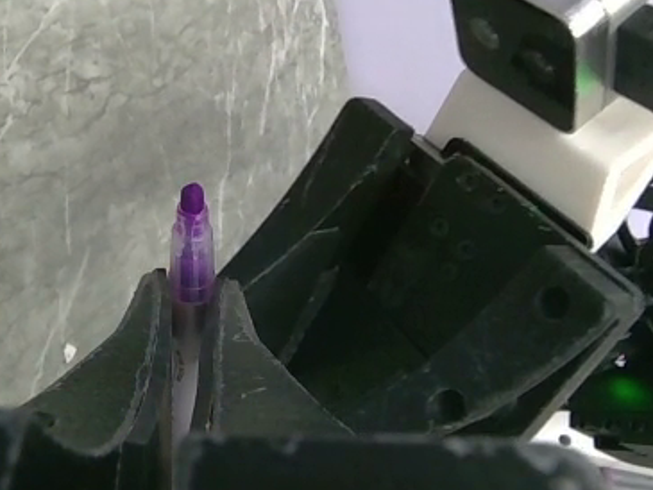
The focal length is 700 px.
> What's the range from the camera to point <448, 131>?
About 8.1 in
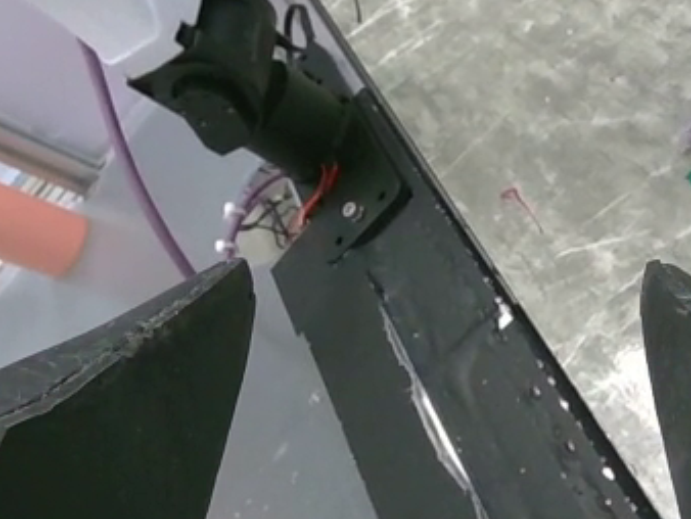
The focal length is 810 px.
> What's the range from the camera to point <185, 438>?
About 4.8 in
